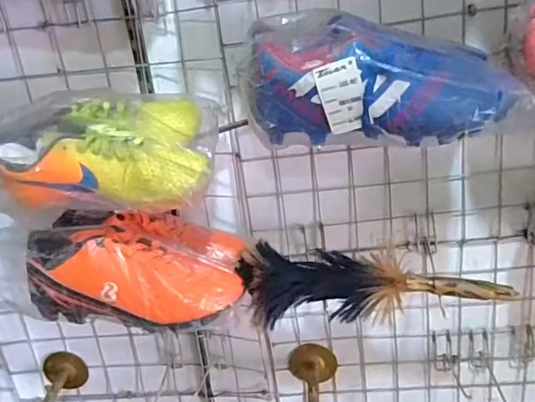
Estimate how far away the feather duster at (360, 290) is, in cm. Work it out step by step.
Edges: (250, 307), (511, 286)
True span ≈ 30.9 cm
Span in pixels = √((511 - 250)² + (307 - 286)²) = 262 px
Focal length ≈ 500 px
Distance = focal length · true span / span in pixels = 500 · 30.9 / 262 = 59.0 cm
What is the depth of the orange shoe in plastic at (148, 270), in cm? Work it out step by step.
Edges: (26, 270), (241, 280)
True span ≈ 26.1 cm
Span in pixels = √((241 - 26)² + (280 - 270)²) = 215 px
Distance = focal length · true span / span in pixels = 500 · 26.1 / 215 = 60.7 cm
